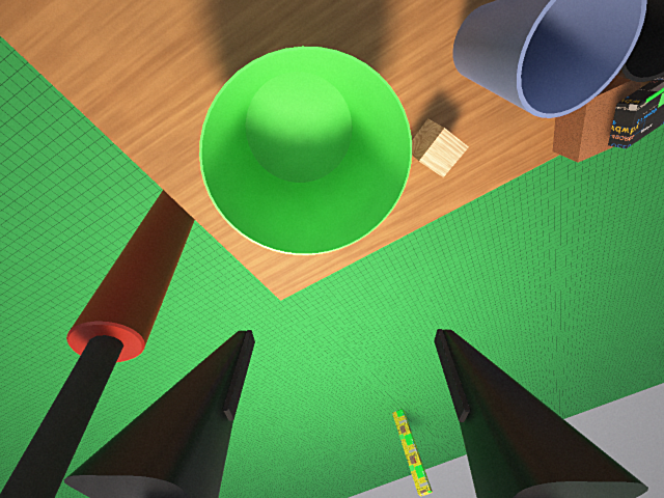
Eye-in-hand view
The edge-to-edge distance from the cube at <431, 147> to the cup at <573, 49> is 42 millimetres.
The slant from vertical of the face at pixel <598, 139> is 90 deg.
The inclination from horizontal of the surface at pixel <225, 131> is 77 deg.
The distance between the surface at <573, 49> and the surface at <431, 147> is 119 millimetres.
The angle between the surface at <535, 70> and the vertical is 7 deg.
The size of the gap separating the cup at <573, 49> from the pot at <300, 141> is 73 millimetres.
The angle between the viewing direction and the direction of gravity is 38 deg.
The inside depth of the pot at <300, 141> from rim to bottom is 100 millimetres.
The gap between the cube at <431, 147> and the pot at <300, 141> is 53 millimetres.
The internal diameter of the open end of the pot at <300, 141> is 145 millimetres.
